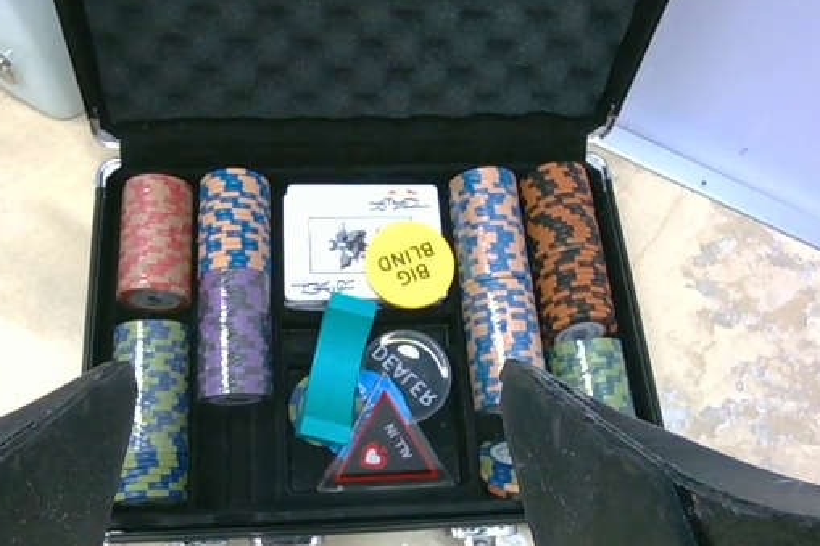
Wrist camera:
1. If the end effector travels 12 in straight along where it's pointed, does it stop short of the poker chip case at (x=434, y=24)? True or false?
false
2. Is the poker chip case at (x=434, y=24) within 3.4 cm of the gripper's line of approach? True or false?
false
